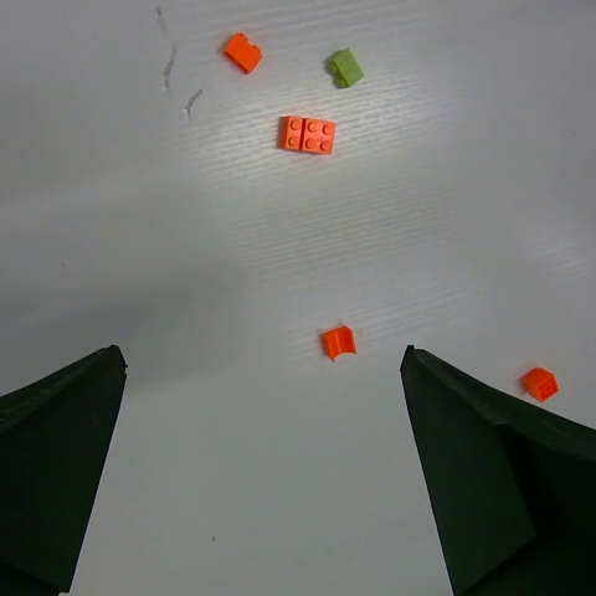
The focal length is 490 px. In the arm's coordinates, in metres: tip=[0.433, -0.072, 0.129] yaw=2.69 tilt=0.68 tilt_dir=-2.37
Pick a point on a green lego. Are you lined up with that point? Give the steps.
Green lego: pixel (345, 68)
Spot straight below the gripper: (210, 283)
Gap right in the picture: about 0.071 m
Gap up in the picture: about 0.106 m
Picture right, in the arm's axes = (cos(yaw), sin(yaw)) = (cos(2.69), sin(2.69)) = (-0.900, 0.436)
Picture up, in the arm's axes = (-sin(yaw), cos(yaw)) = (-0.436, -0.900)
Move = gap right * picture right + gap up * picture up = 0.071 * (-0.900, 0.436) + 0.106 * (-0.436, -0.900) = (-0.110, -0.064) m
New position = tip + move = (0.433, -0.072) + (-0.110, -0.064) = (0.323, -0.136) m
Distance to move = sqrt((-0.110)^2 + (-0.064)^2) = 0.127 m
Lined up (within 0.02 m)? 0.127 >= 0.02, so no
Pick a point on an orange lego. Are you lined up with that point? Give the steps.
Orange lego: pixel (541, 385)
Spot straight below the gripper: (210, 283)
Gap right in the picture: about 0.224 m
Gap up in the picture: about -0.087 m
Picture right, in the arm's axes = (cos(yaw), sin(yaw)) = (cos(2.69), sin(2.69)) = (-0.900, 0.436)
Picture up, in the arm's axes = (-sin(yaw), cos(yaw)) = (-0.436, -0.900)
Move = gap right * picture right + gap up * picture up = 0.224 * (-0.900, 0.436) + (-0.087) * (-0.436, -0.900) = (-0.164, 0.176) m
New position = tip + move = (0.433, -0.072) + (-0.164, 0.176) = (0.269, 0.104) m
Distance to move = sqrt((-0.164)^2 + 0.176^2) = 0.241 m
Lined up (within 0.02 m)? 0.241 >= 0.02, so no
